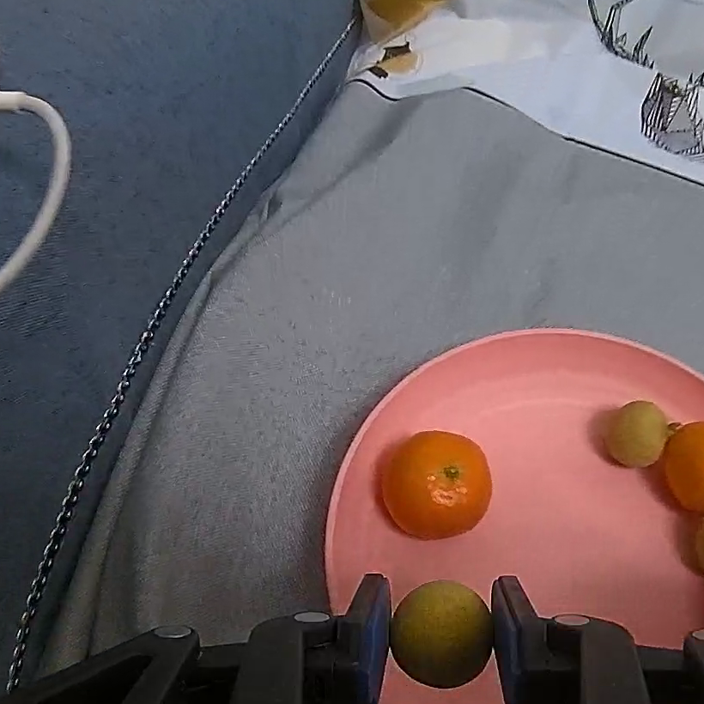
Which side of the pale green fruit at 636,432, right or left in the camera view, faces away from the mandarin at 436,485?
(A) right
(B) left
(A) right
Suppose a depth sensor's output is colored so far things are bright and near things are dark. Which of the mandarin at 436,485 or the small green fruit at 440,632 shows up darker?
(A) the mandarin
(B) the small green fruit
(B) the small green fruit
A robot reported the small green fruit at 440,632 as the more distant object compared with the mandarin at 436,485. Was that report accurate?
(A) yes
(B) no
(B) no
